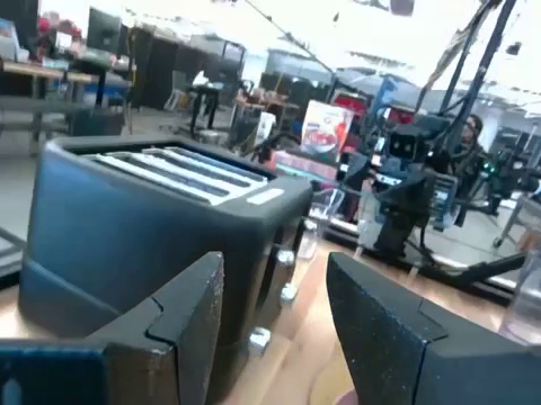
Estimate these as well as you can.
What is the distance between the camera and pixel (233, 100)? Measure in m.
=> 5.017 m
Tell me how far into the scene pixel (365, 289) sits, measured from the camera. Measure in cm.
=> 8.1 cm
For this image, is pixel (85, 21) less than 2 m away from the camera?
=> No
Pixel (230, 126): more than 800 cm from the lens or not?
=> No
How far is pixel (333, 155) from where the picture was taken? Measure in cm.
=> 212.2 cm
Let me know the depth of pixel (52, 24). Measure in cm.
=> 367.1 cm
